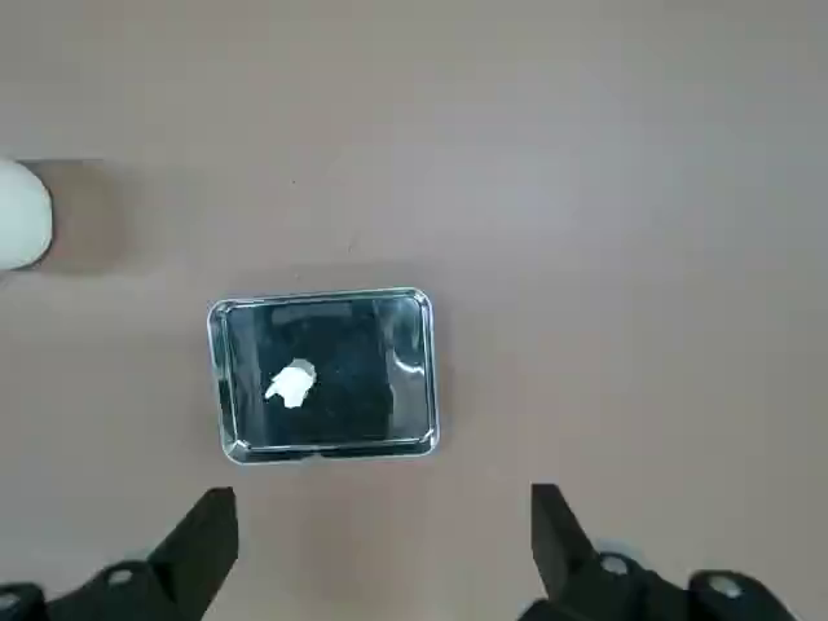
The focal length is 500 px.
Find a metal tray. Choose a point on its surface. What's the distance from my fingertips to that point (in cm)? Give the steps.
Where the fingertips would meet: at (388, 488), depth ≈ 15.6 cm
Metal tray: at (369, 406), depth ≈ 60.7 cm
Forward = object depth − fingertip depth = 60.7 − 15.6 = 45.1 cm
Right of the fingertips ≈ -4.8 cm
Down from the fingertips ≈ 5.9 cm
Total distance = √(forward² + right² + down²) = √(45.1² + (-4.8)² + 5.9²) = 45.7 cm
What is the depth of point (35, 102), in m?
0.58
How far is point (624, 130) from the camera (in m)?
0.56
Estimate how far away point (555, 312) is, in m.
0.59
